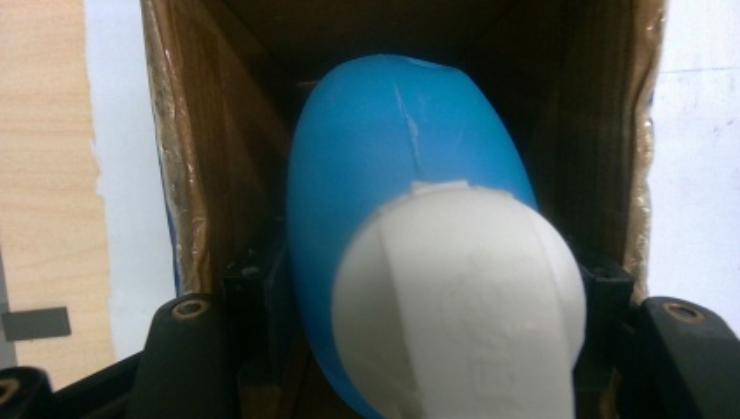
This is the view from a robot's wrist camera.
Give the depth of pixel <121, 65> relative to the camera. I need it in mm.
245 mm

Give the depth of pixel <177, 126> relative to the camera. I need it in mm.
85 mm

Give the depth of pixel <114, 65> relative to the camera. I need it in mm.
245 mm

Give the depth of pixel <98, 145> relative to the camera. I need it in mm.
250 mm

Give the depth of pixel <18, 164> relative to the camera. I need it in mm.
253 mm

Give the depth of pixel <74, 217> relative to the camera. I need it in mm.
255 mm

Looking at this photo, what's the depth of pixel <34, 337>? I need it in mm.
264 mm

